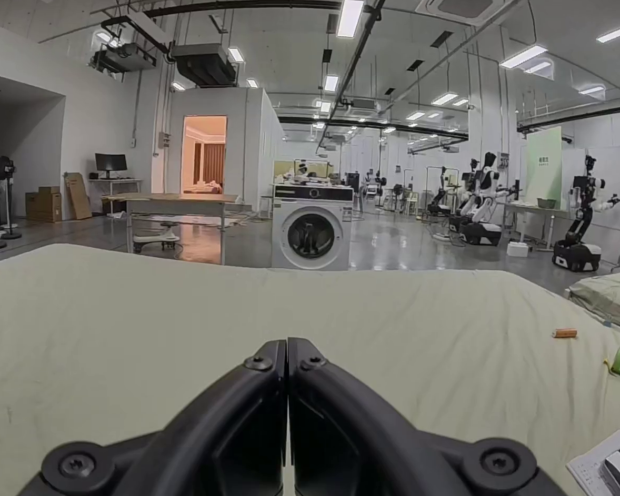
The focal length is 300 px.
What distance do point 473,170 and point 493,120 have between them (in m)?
1.87

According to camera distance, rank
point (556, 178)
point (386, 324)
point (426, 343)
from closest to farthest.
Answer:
point (426, 343), point (386, 324), point (556, 178)

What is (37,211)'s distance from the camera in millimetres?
3873

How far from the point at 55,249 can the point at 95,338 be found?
775mm

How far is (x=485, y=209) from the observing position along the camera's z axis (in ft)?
14.61

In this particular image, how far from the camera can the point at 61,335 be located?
0.45m

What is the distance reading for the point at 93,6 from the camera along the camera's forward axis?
167.11 inches

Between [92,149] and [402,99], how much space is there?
843.5cm

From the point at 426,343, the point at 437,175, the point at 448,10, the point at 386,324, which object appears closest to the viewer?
the point at 426,343

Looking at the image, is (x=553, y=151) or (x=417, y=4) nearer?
(x=553, y=151)

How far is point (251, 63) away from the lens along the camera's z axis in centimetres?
827.4

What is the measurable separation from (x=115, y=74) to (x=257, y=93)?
3521 mm

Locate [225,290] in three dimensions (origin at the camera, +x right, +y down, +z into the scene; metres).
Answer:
(-0.238, 0.124, 0.819)

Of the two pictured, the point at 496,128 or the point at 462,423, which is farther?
the point at 496,128

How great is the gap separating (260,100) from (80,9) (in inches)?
216.25

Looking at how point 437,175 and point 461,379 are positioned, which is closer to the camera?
point 461,379

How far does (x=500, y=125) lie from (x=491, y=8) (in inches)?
161.14

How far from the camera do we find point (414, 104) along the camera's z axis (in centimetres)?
800.9

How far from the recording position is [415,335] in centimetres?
62.1

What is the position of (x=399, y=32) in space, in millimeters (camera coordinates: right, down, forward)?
(2534, -5726, 6457)

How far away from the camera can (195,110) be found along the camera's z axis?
6384 mm

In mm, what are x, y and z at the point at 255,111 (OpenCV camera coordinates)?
(-1271, -3205, 6448)

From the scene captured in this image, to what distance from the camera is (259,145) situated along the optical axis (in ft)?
21.72
